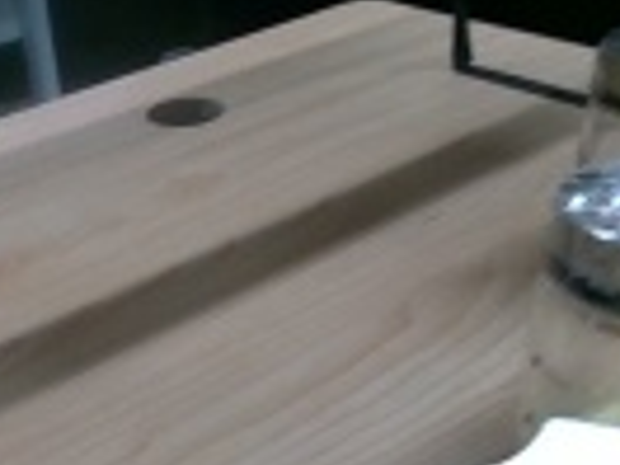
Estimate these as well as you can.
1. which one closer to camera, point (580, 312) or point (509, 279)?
Point (580, 312).
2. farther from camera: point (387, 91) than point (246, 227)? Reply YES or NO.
YES.
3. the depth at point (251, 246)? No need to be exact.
Around 48 cm.
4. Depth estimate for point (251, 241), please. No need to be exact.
Around 49 cm.
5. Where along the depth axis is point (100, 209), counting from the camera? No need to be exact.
Around 52 cm.
